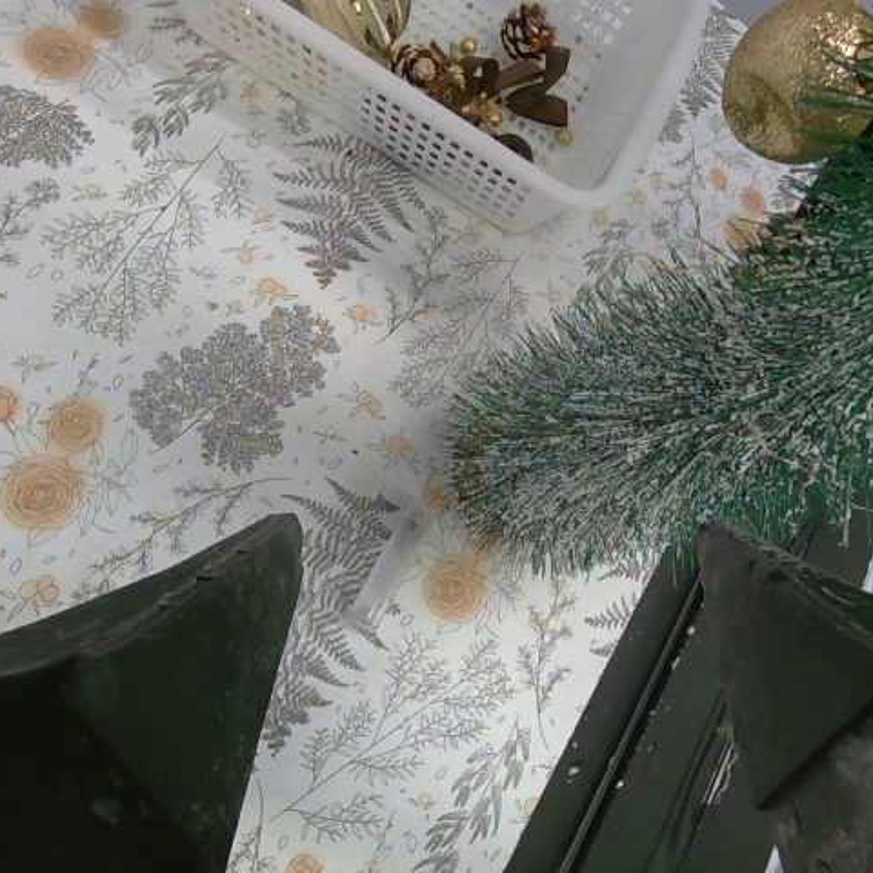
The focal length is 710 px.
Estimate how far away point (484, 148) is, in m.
0.417
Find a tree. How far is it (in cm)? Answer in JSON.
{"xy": [802, 344], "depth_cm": 18.9}
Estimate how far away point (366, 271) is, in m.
0.485
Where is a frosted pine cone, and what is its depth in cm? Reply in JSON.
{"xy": [528, 31], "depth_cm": 54.4}
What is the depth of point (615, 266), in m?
0.563
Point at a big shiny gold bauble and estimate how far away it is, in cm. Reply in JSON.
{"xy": [782, 64], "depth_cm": 16.2}
